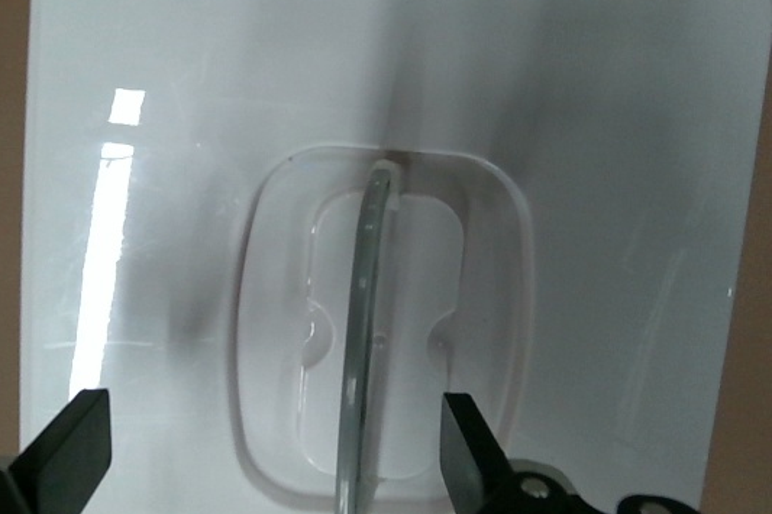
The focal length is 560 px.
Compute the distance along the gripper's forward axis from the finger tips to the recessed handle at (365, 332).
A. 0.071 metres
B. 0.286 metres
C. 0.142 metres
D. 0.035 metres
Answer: D.
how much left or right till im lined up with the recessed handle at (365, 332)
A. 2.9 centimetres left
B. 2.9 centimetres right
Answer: B.
